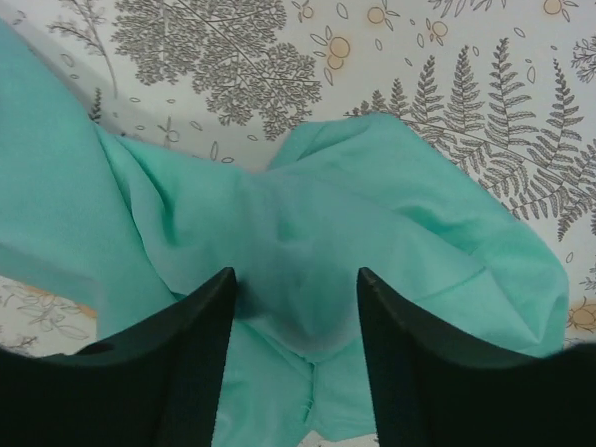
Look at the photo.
Query: What's the distance to point (x=360, y=38) from the camera position in inches?
Result: 8.1 inches
Query: What's the distance to the cloth at pixel (x=309, y=222) from the camera position in inches?
Result: 7.4 inches
Query: What's the distance to point (x=161, y=355) from the camera position in inches?
Result: 2.9 inches
Query: What's the distance to point (x=509, y=256) from the camera position in inches?
Result: 8.3 inches
Query: What's the distance to point (x=23, y=373) from the camera position in inches?
Result: 1.6 inches
Query: What's the distance to point (x=379, y=197) from the camera position in inches?
Result: 8.3 inches
Query: ok so point (x=242, y=119) and point (x=392, y=336), which one is further away from the camera in this shot
Result: point (x=242, y=119)
